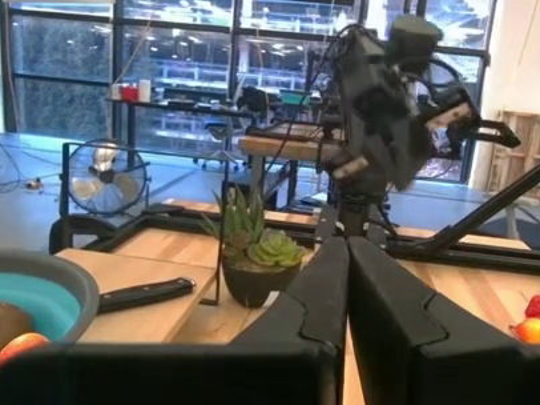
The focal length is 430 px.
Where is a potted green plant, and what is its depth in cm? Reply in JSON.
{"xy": [261, 267], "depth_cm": 51.2}
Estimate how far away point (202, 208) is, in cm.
85.7
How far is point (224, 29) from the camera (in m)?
4.363
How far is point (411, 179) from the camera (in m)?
0.440
